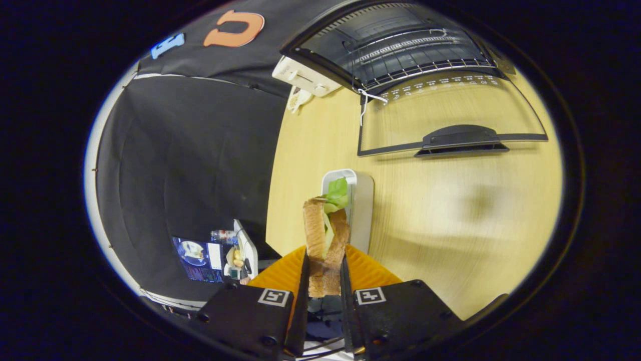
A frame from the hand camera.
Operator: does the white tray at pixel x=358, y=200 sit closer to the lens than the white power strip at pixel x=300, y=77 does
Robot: yep
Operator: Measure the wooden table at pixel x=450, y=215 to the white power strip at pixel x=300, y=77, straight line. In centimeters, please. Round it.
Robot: Straight line: 38 centimeters.
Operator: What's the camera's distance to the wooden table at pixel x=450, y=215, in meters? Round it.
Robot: Roughly 0.13 meters.
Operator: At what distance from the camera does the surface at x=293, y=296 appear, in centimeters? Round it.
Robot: 6 centimeters from the camera.
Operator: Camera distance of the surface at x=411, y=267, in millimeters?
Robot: I'd estimate 146 millimeters.
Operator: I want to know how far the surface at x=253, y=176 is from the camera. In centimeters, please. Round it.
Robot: The camera is 82 centimeters from the surface at x=253, y=176.
